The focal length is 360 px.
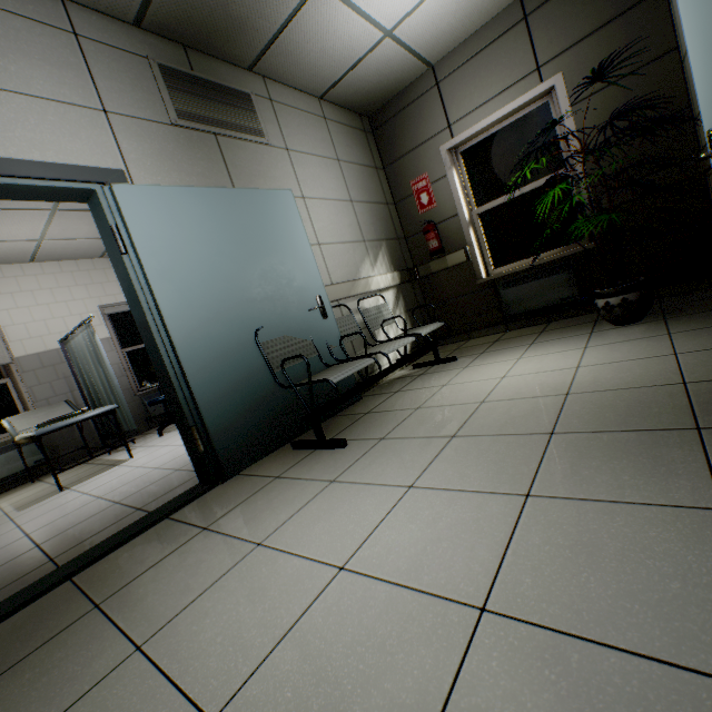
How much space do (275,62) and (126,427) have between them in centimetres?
484

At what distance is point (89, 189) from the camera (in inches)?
86.9

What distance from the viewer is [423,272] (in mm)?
4973

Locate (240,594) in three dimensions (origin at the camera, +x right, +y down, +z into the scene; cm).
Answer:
(-41, 85, 127)

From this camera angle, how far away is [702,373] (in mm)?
1752

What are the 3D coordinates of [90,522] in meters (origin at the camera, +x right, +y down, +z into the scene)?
(-1.93, 1.21, 2.59)

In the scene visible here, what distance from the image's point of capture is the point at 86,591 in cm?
164

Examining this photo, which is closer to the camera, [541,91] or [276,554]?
[276,554]

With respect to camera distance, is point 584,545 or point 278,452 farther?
point 278,452

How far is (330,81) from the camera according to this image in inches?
153

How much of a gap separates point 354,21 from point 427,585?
425 cm

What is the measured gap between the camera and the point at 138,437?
243 inches

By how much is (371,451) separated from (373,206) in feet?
11.4

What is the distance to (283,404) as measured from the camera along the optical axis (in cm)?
280

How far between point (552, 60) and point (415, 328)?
2988 mm

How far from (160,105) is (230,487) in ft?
9.24

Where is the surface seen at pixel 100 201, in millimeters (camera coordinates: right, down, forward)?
(-1600, -965, 2230)

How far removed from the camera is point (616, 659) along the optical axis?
0.71 m

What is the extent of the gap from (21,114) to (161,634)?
8.98 feet

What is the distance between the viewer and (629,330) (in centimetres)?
285

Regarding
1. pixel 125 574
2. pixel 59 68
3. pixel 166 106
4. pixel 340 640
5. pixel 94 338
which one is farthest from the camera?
pixel 94 338

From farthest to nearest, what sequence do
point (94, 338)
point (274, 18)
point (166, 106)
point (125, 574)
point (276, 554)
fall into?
point (94, 338) > point (274, 18) > point (166, 106) > point (125, 574) > point (276, 554)

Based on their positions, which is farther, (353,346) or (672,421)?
(353,346)
